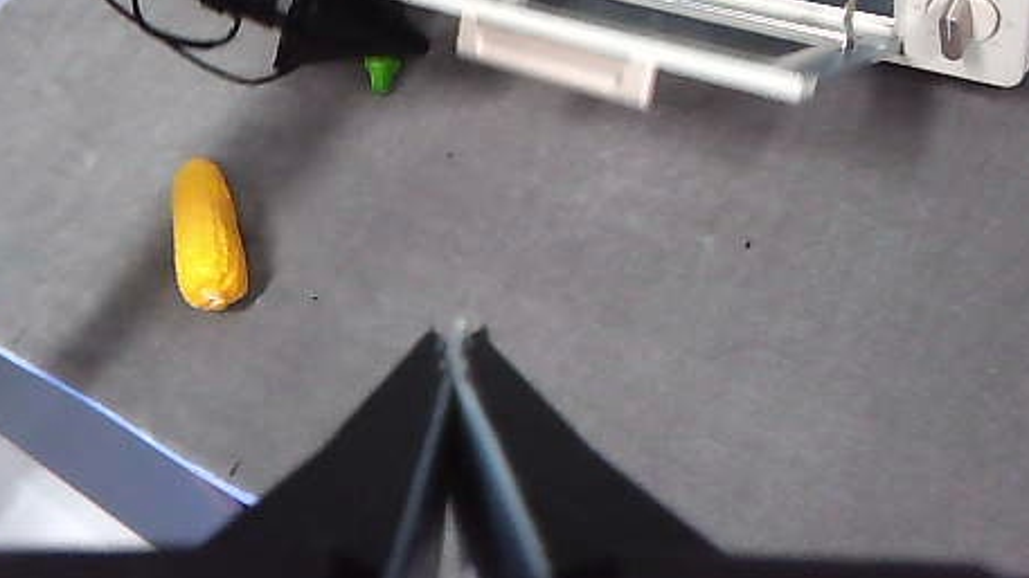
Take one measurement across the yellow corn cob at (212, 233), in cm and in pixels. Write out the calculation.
True size ≈ 4.3 cm
Endpoints: (174, 233), (239, 233)
Size in pixels = 239 - 174 = 65 px
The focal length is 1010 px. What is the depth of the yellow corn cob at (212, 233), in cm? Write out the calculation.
Depth = focal length * true size / size in pixels = 1010 * 4.3 / 65 = 66.8 cm
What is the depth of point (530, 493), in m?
0.088
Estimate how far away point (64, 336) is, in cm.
70.8
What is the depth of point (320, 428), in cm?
60.6
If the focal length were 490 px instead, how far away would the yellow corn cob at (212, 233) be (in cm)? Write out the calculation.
Depth = focal length * true size / size in pixels = 490 * 4.3 / 65 = 32.4 cm
